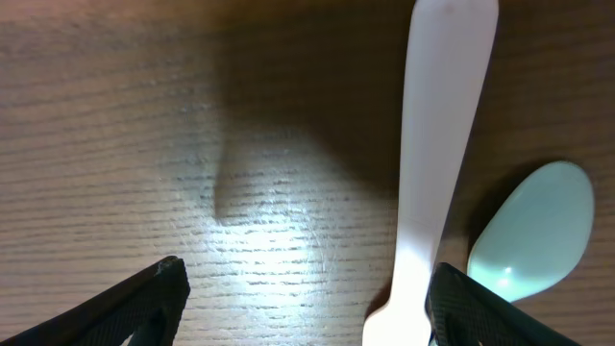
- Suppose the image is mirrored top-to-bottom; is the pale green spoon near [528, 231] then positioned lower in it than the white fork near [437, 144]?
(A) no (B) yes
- (A)
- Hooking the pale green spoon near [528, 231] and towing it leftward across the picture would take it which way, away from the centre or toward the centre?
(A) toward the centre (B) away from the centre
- (A)
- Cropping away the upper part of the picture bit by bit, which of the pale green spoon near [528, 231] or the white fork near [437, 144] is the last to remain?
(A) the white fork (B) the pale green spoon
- (B)
